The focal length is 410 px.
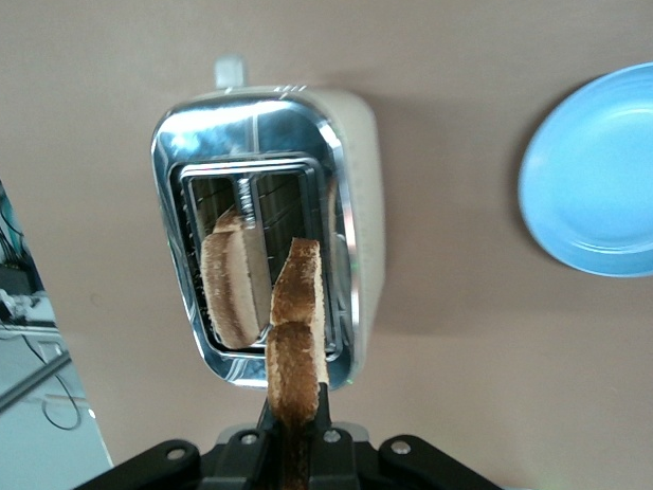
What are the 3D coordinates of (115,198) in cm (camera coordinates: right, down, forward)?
(-28.0, -6.2, 54.4)

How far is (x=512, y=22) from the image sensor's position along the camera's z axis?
14.82 inches

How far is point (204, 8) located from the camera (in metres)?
0.435

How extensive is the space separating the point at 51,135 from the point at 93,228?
0.129m

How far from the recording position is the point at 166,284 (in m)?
0.574

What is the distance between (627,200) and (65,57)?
0.639 m

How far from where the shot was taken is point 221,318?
28.8 cm

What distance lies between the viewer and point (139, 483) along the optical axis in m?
0.097

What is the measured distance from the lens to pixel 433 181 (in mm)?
442

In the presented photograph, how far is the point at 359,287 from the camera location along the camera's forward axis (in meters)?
0.312

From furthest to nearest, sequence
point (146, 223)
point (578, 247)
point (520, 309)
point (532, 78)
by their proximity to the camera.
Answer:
point (146, 223) > point (520, 309) > point (578, 247) > point (532, 78)

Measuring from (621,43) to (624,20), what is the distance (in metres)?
0.018

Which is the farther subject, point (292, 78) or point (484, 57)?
point (292, 78)

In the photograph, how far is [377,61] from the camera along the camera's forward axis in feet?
1.360

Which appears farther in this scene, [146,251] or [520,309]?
[146,251]

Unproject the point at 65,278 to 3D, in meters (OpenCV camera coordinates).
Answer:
(-0.397, 0.051, 0.617)

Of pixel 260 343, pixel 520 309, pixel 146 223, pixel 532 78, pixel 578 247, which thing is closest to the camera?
pixel 260 343

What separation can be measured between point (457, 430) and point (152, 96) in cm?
57.5

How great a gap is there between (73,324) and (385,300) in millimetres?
502

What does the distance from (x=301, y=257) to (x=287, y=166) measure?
12.6 cm

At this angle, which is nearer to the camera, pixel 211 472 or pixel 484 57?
pixel 211 472

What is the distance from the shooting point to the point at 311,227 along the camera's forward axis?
30.0 centimetres

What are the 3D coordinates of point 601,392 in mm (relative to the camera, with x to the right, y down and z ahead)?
(327, 175, 480)
